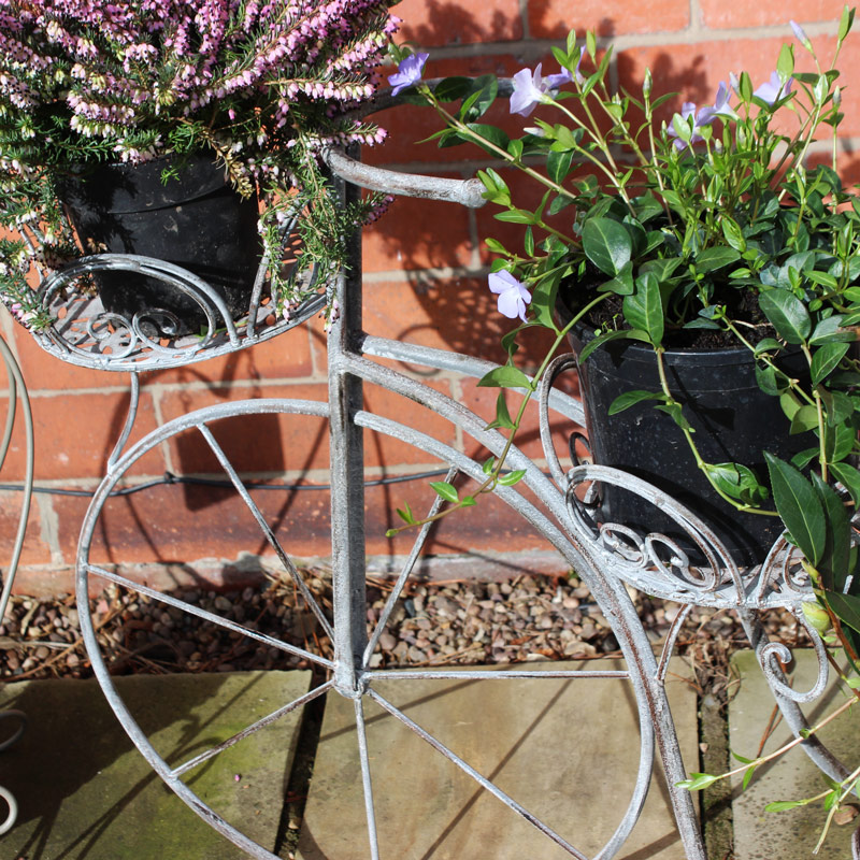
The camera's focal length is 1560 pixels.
Input: Tell me which of the wheel spoke at (x=490, y=675) and the black plastic plant pot at (x=668, y=448) sits nearer to the lens.
Options: the wheel spoke | the black plastic plant pot
Output: the black plastic plant pot
Input: Width of the trailing vine stem at (x=512, y=435) please. (Unit: cm)
Output: 0.3 centimetres
Input: Judging by the image, how wide do you think the black plastic plant pot at (x=668, y=448) is?
Options: 7.8 centimetres | 34.9 centimetres | 16.5 centimetres
Output: 16.5 centimetres
